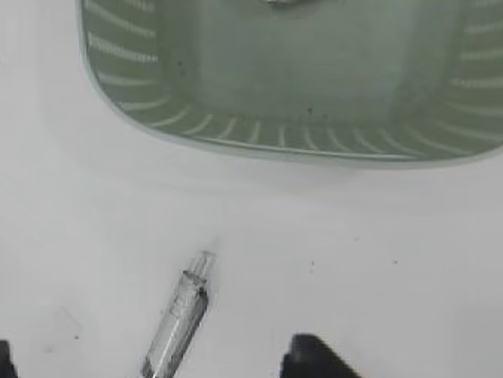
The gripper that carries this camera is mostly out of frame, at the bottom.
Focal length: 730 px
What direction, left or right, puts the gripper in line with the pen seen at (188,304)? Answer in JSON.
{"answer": "right"}
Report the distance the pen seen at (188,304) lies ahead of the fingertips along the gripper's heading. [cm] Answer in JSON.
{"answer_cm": 16.9}
